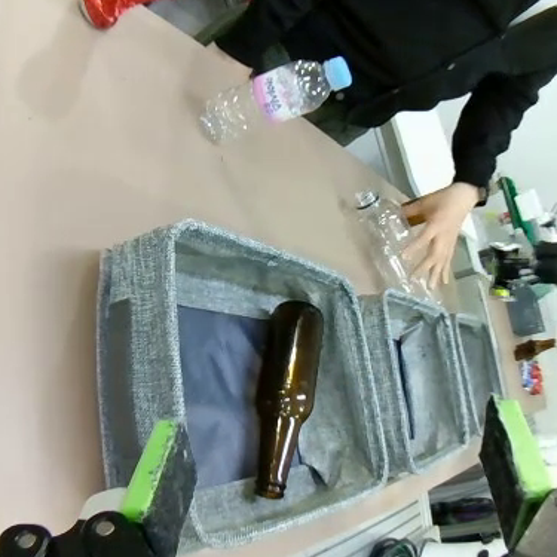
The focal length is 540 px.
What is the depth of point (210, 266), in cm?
46.4
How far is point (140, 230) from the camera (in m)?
0.461
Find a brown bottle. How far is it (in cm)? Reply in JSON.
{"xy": [288, 391], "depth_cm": 47.4}
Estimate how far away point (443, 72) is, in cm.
75.5
